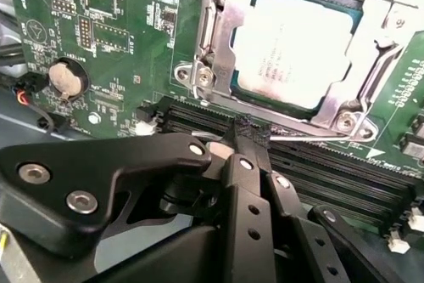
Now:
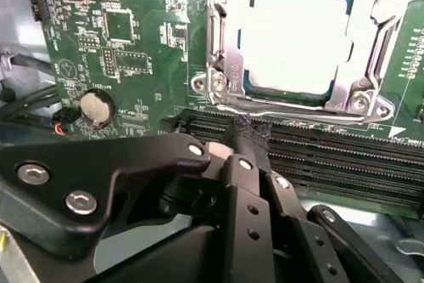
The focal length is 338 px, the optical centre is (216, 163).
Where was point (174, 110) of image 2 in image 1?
[152, 95]
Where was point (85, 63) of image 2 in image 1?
[57, 28]
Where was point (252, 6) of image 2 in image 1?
[253, 5]
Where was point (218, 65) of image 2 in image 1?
[206, 58]
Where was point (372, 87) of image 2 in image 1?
[361, 110]
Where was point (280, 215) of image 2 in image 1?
on the gripper
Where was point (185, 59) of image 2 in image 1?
[171, 46]
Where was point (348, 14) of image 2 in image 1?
[352, 33]
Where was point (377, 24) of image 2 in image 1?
[379, 49]
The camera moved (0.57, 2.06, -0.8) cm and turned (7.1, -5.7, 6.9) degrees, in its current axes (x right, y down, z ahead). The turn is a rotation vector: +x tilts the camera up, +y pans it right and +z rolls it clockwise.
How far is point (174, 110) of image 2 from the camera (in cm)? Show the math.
Match in image 1: (152, 95)
Lens distortion: small
Without the rotation = (152, 95) rotated by (-7.1, 5.7, -6.9) degrees = (182, 144)
Shift in y = 144 - 110 = 34 px
Pixels from centre = 144 - 163 = -19 px
Depth = (focal length * move down - pixels from centre * move ahead) / shift = (338 * 2.06 - (-19) * (-0.8)) / 34 = (696.28 - 15.2) / 34 = 681.08 / 34 = 20.0 cm
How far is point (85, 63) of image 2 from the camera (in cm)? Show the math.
Match in image 1: (57, 28)
Lens distortion: small
Without the rotation = (57, 28) rotated by (-7.1, 5.7, -6.9) degrees = (90, 95)
Shift in y = 95 - 63 = 32 px
Pixels from centre = 95 - 163 = -68 px
Depth = (focal length * move down - pixels from centre * move ahead) / shift = (338 * 2.06 - (-68) * (-0.8)) / 32 = (696.28 - 54.4) / 32 = 641.88 / 32 = 20.1 cm
